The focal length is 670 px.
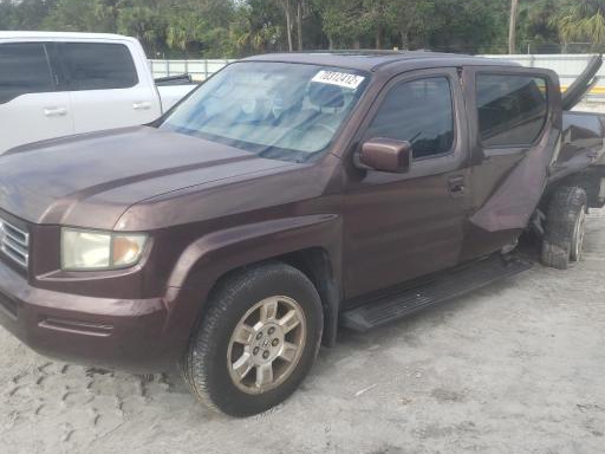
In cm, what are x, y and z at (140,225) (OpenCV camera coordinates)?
(-68, -1, 278)

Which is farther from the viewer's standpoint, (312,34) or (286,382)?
(312,34)

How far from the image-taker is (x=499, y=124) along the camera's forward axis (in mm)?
4589

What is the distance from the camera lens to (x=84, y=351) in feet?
9.45

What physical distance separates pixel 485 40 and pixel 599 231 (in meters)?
38.4

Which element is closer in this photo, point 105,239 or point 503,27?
point 105,239

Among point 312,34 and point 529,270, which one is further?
point 312,34

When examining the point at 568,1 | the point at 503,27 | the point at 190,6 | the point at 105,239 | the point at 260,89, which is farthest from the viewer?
the point at 190,6

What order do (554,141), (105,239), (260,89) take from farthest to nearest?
(554,141)
(260,89)
(105,239)

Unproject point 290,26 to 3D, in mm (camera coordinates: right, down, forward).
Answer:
(-839, -13548, 44743)

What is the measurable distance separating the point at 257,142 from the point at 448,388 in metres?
1.71

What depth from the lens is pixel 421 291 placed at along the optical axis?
4259 millimetres

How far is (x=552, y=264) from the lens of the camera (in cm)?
564

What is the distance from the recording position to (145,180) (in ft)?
10.0

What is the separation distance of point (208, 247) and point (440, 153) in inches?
71.1

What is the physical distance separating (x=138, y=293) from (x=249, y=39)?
4555 centimetres

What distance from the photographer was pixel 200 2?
53.7 metres

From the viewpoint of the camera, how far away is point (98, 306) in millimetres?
2816

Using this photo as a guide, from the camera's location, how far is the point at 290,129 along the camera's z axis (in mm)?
3711

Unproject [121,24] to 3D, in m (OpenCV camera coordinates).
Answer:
(-15.11, -16.89, 55.12)

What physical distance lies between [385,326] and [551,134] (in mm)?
2164

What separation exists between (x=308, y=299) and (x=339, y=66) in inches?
57.3

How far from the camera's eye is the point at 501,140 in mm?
4591
